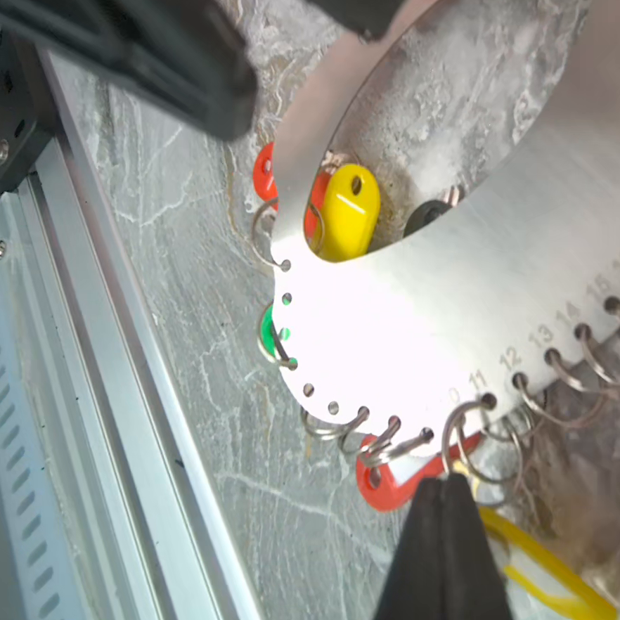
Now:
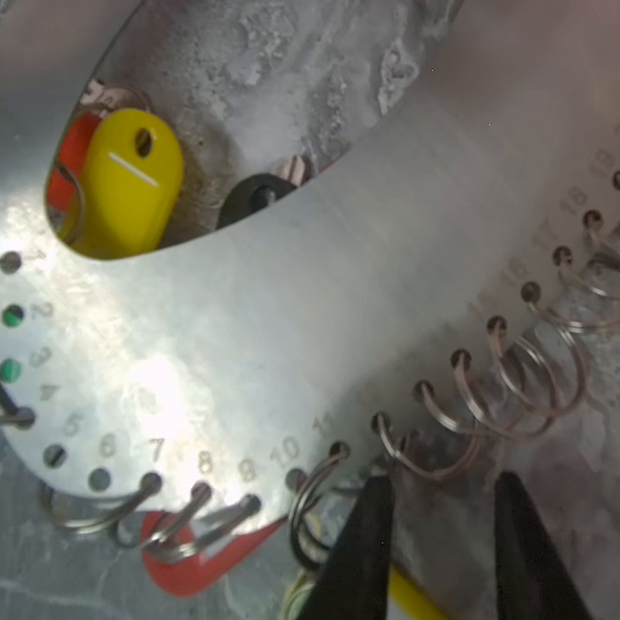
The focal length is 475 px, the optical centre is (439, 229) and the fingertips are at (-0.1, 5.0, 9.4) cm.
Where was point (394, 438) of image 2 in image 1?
[530, 393]
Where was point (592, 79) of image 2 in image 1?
out of view
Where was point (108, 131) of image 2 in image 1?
[336, 181]
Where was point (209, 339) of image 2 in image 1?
[399, 314]
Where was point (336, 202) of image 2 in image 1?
[481, 214]
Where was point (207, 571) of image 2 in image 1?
[398, 494]
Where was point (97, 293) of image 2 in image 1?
[332, 283]
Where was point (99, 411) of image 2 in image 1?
[334, 362]
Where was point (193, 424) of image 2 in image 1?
[389, 374]
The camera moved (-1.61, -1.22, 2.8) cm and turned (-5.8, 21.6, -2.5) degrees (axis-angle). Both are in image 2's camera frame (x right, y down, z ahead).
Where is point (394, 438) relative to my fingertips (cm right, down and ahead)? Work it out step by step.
Match in image 1: (530, 393)
Lens distortion: small
Corrected for the turn = (530, 393) rotated by (5.8, -21.6, 2.5) degrees = (343, 340)
Disparity in y = 340 - 438 = -98 px
Pixels from centre = 340 - 229 = 111 px
Depth = (focal length × move down - pixels from centre × move ahead) / disparity = (475 × (-1.22) - 111 × 2.8) / (-98) = (-579.5 - 310.8) / (-98) = -890.3 / (-98) = 9.1 cm
Right of the camera ≈ -0.9 cm
Down from the camera ≈ 3.7 cm
From the fingertips = (right, down, depth) - fingertips = (-0.9, 3.7, 9.1) - (-0.1, 5.0, 9.4) = (-0.8, -1.3, -0.3) cm
Between the fingers? maybe
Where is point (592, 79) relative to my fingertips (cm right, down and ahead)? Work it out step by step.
Match in image 1: out of view, so can't triangulate
Depth by eye ≈ 10.3 cm
Right of the camera ≈ 3.3 cm
Down from the camera ≈ -3.0 cm
From the fingertips = (right, down, depth) - fingertips = (3.3, -3.0, 10.3) - (-0.1, 5.0, 9.4) = (3.4, -8.0, 0.9) cm
Between the fingers? no
